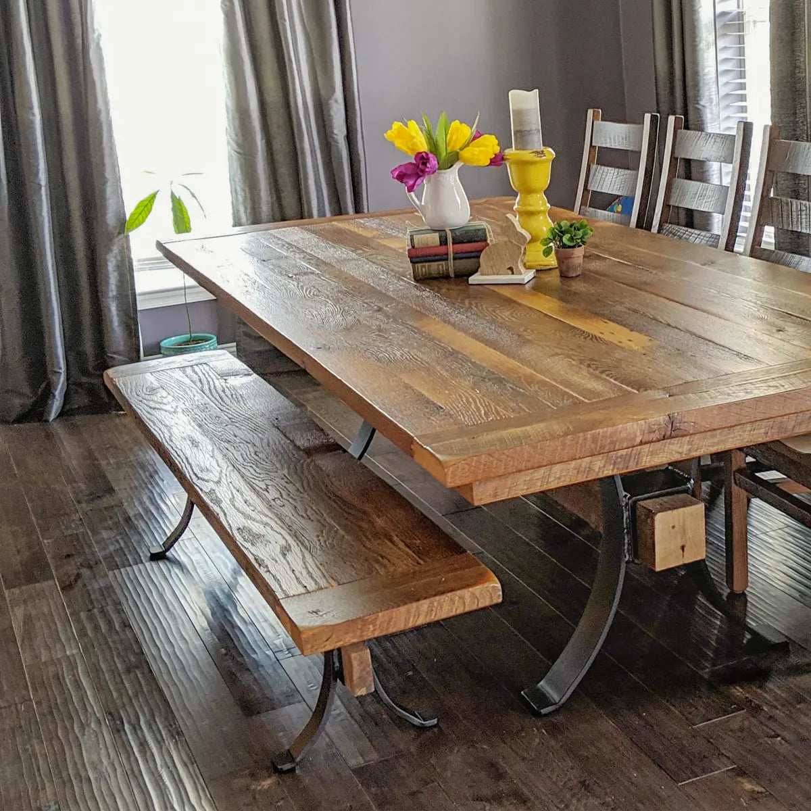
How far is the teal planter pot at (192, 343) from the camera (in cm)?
440.2
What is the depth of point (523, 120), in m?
2.424
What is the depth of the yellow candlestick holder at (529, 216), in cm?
250.0
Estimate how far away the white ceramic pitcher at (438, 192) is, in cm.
258.0
